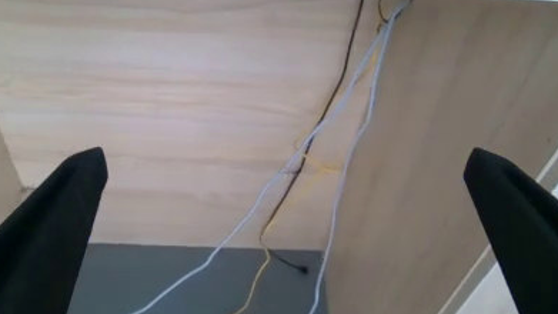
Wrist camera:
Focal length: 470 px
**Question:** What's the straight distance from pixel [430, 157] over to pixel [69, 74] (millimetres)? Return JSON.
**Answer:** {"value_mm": 636}

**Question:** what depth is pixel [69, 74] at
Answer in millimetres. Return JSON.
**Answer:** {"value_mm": 874}

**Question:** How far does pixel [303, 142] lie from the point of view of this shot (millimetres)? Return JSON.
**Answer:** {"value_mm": 995}

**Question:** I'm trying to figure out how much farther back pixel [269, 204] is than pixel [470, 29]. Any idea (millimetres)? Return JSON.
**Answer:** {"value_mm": 539}

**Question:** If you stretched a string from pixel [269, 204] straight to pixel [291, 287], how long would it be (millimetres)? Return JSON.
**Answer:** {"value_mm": 215}

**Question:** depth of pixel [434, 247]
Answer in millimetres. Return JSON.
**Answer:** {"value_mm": 622}

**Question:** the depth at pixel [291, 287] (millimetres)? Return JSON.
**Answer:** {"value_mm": 1159}

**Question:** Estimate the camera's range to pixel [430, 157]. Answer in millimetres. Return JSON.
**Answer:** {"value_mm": 651}

